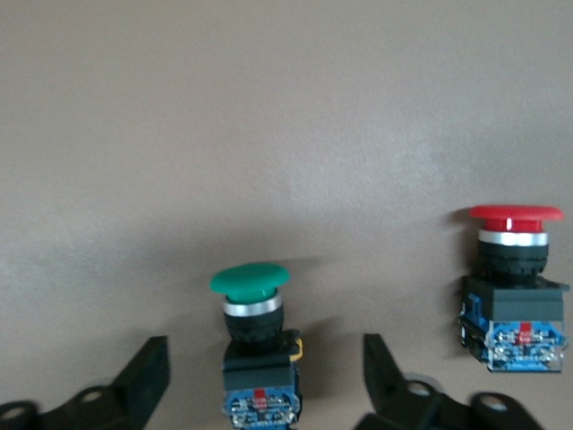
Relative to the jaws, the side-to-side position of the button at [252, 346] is 0.6 cm to the left.
